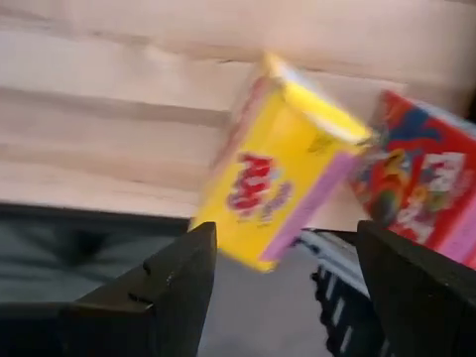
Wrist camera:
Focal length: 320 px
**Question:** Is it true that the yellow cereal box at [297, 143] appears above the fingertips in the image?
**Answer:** Yep.

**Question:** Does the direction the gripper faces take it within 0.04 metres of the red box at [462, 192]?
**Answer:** nope

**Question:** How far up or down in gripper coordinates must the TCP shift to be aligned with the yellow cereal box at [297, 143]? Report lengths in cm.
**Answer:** It's 3 centimetres up.

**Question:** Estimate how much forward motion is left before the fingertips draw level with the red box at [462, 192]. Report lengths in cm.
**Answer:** The red box at [462, 192] is 3 centimetres ahead.

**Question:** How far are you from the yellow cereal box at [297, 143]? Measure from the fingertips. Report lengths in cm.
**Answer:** 3 centimetres, roughly.

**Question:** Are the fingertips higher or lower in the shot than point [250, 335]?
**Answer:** In the shot, the fingertips appear higher than point [250, 335].

